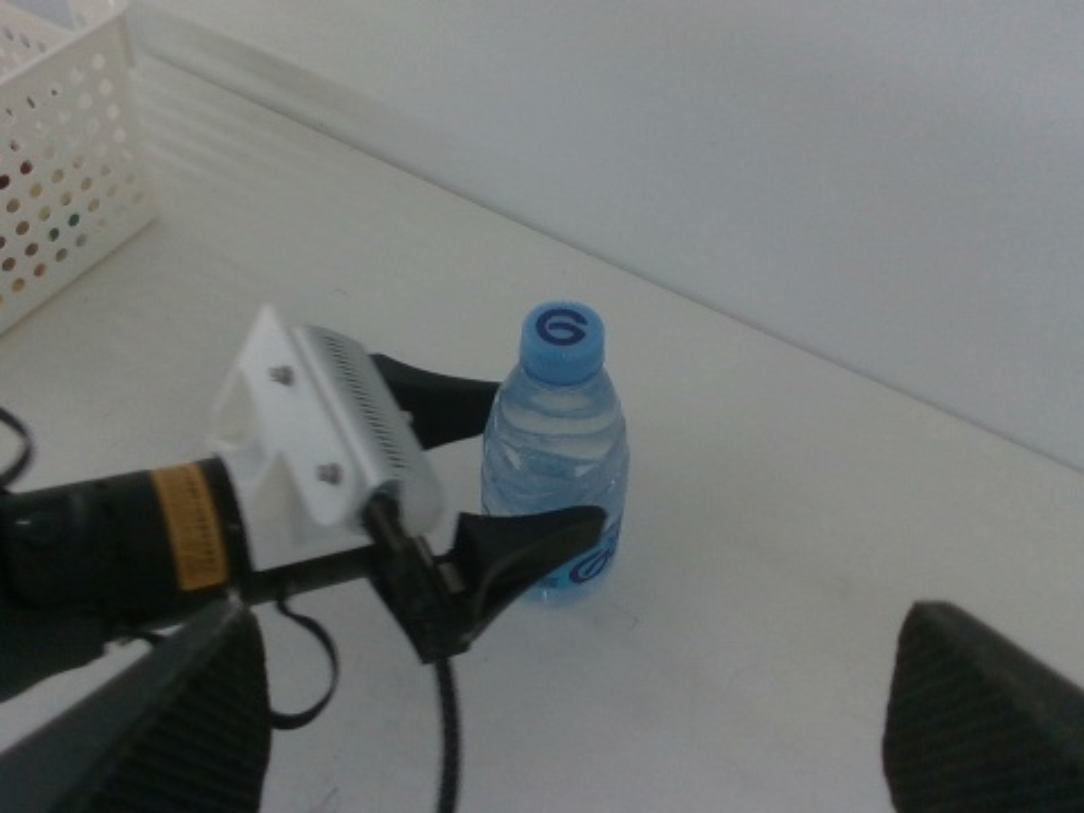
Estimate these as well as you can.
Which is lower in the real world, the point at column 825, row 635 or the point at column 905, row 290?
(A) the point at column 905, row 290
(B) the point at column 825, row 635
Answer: (B)
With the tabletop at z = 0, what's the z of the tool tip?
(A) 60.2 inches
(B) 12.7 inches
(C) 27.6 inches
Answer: (B)
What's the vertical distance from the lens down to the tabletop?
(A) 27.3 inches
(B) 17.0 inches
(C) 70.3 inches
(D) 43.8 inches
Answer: (B)
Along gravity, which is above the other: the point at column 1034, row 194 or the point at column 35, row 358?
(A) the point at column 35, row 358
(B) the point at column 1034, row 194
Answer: (B)
